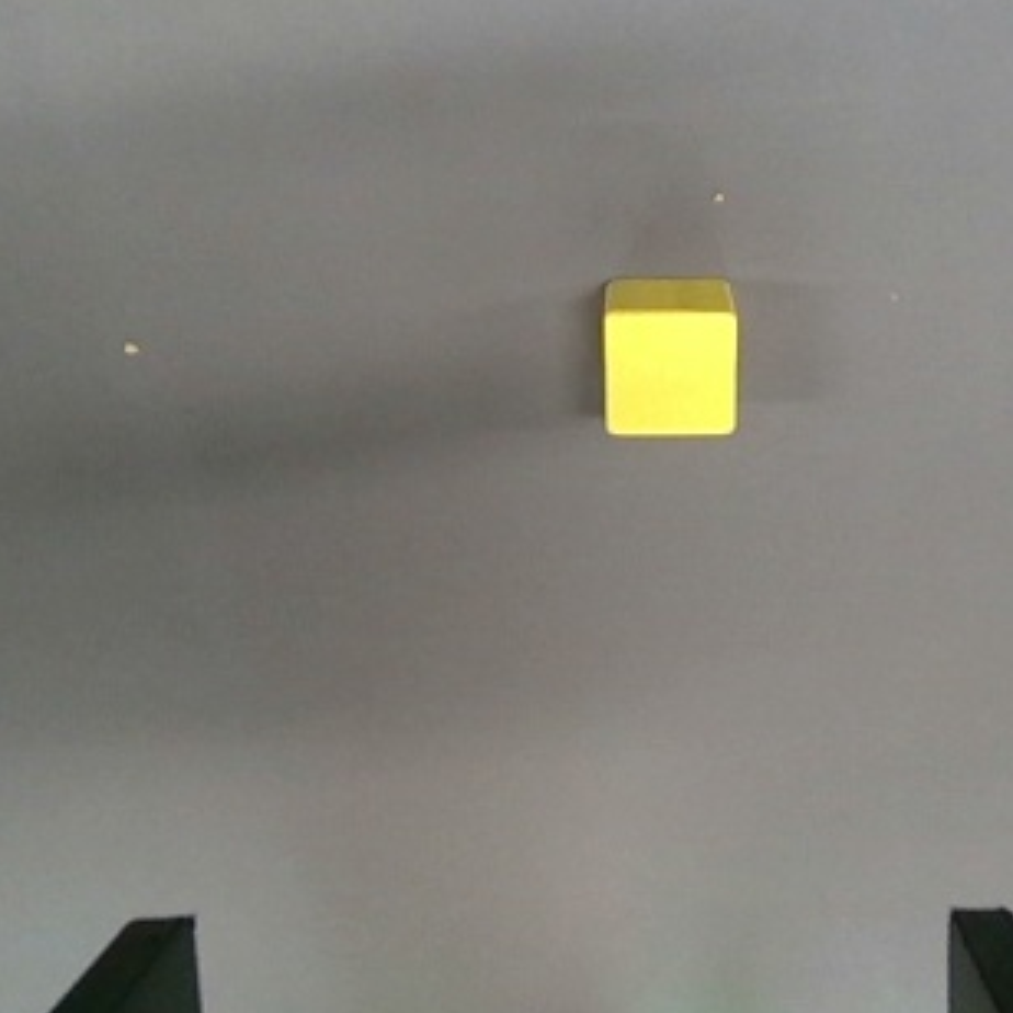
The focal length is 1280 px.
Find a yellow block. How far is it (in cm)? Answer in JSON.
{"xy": [669, 333], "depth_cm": 47.6}
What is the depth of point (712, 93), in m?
0.49
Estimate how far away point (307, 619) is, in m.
0.58
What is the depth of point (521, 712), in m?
0.60
